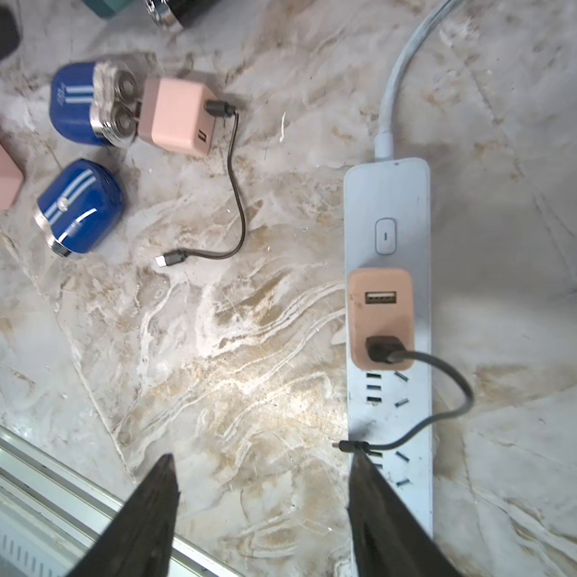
Relative to the end effector, the white power strip at pixel x=387, y=189 falls on the right.
Looking through the wrist camera, the vertical separation between the gripper's forward line and the white power strip at pixel x=387, y=189 is 2.1 inches up.
The along-axis distance from the fingertips to the white power strip at pixel x=387, y=189 works out to 4.5 inches.
